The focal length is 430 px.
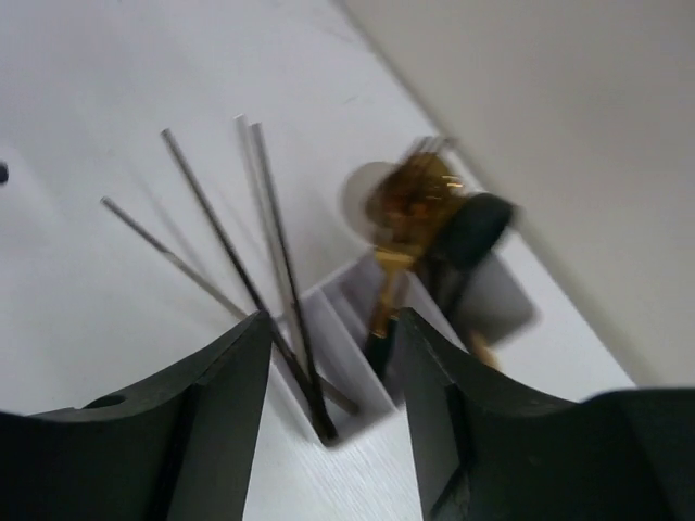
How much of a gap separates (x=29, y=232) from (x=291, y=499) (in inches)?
11.49

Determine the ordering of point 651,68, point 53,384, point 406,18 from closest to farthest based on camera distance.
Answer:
point 651,68 < point 53,384 < point 406,18

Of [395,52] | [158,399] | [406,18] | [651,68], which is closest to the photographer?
[158,399]

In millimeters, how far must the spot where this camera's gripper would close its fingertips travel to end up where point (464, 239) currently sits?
115

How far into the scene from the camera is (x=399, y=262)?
250 millimetres

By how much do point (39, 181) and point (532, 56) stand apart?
414mm

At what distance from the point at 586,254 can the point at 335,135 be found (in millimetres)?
266

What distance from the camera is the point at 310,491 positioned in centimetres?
31.9

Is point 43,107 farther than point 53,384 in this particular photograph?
Yes

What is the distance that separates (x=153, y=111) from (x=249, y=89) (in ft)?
0.307

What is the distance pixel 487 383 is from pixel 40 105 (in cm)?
45.0

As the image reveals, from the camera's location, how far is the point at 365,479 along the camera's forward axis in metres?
0.330

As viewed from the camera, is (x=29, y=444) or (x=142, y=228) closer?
(x=29, y=444)

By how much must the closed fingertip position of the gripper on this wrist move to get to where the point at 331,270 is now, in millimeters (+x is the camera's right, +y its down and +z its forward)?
(-11, -13, 232)

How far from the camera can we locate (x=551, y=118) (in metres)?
0.352

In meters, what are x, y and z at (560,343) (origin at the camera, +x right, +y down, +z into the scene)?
(0.202, 0.077, 0.408)

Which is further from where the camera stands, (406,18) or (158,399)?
(406,18)

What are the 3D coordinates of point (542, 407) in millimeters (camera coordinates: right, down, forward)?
(28, 21, 62)

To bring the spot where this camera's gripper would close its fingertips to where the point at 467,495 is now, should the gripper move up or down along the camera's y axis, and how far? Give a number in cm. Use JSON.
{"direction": "down", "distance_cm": 1.7}

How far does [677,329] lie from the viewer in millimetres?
358

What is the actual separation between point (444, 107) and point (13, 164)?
15.64 inches

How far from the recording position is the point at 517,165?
0.406 meters

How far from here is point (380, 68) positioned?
47.4cm

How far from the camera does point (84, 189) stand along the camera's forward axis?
0.359 m

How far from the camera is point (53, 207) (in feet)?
1.143

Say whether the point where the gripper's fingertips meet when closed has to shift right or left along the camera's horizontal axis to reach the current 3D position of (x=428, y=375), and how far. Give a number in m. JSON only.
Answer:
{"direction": "right", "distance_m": 0.022}

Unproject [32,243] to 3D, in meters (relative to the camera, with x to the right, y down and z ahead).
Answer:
(-0.252, -0.016, 0.336)
